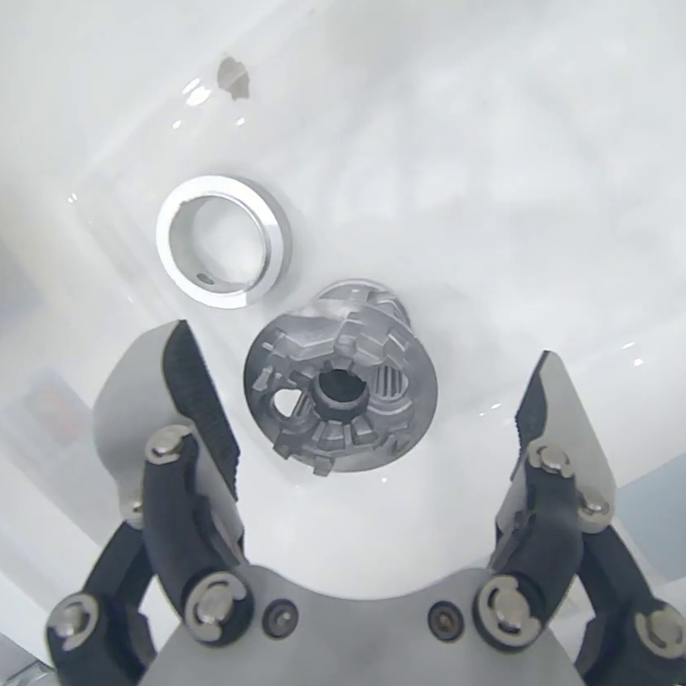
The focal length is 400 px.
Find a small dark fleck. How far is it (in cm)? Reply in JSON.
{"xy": [232, 77], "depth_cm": 13.1}
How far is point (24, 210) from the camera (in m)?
0.15
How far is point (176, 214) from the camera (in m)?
0.14
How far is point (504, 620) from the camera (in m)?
0.06
